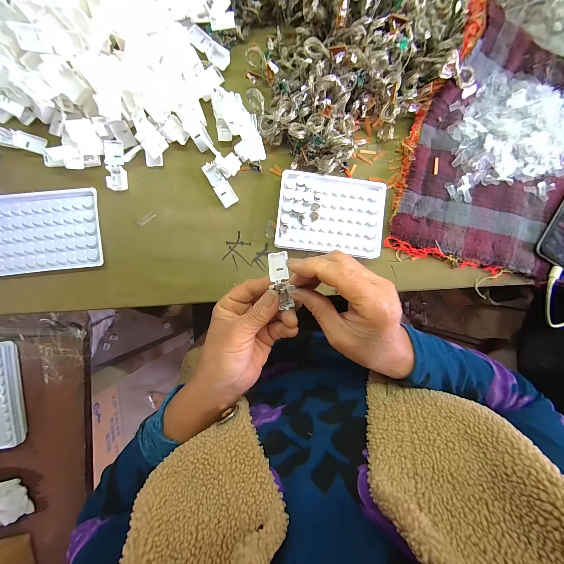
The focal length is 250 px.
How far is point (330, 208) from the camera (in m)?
0.301
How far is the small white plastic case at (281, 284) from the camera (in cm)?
24.4
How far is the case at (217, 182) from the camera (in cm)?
30.8
